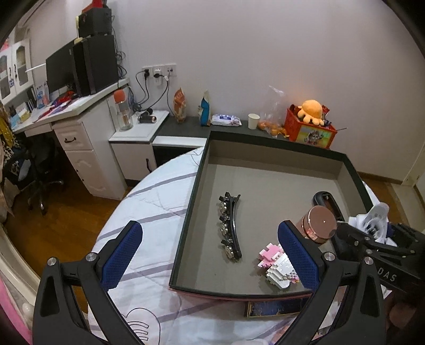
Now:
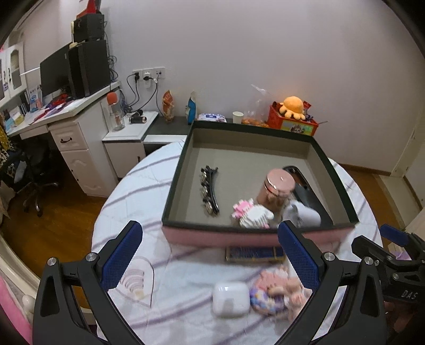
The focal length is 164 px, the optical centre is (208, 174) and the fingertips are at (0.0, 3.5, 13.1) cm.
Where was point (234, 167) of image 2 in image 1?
[258, 191]
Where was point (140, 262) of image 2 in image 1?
[144, 314]
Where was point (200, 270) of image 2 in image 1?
[215, 326]
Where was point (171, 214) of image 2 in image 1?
[181, 264]
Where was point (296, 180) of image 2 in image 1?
[329, 209]
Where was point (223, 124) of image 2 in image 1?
[243, 134]
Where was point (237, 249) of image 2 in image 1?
[260, 304]
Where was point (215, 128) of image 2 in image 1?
[234, 141]
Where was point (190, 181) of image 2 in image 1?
[206, 211]
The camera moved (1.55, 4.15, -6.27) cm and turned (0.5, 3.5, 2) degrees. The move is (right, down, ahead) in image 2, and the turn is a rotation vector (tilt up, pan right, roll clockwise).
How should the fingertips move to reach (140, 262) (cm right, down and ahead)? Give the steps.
Same point in image 1: (144, 314)
Lens distortion: too large to triangulate
Depth by eye: about 17.5 cm
Right of the camera: about -8.7 cm
Down from the camera: about 11.3 cm
From the fingertips = (right, down, depth) - fingertips = (-8.7, 11.3, 17.5) - (0.0, 3.5, 13.1) = (-8.7, 7.8, 4.4) cm
Is that point where the fingertips would close? no
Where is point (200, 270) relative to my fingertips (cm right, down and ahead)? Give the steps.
Same point in image 1: (215, 326)
Lens distortion: too large to triangulate
Depth by eye: about 17.8 cm
Right of the camera: about -1.0 cm
Down from the camera: about 11.8 cm
From the fingertips = (right, down, depth) - fingertips = (-1.0, 11.8, 17.8) - (0.0, 3.5, 13.1) = (-1.0, 8.3, 4.7) cm
Is that point where the fingertips would close? no
